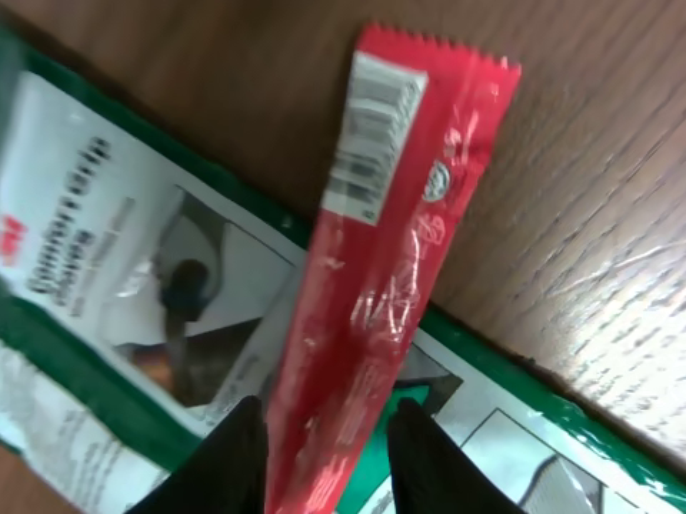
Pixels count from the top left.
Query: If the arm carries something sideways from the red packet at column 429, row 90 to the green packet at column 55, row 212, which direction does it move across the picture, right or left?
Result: Left.
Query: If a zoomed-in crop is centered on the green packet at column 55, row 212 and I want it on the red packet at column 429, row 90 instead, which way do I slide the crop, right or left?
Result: Right.
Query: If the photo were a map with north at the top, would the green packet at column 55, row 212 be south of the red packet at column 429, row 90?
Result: Yes.
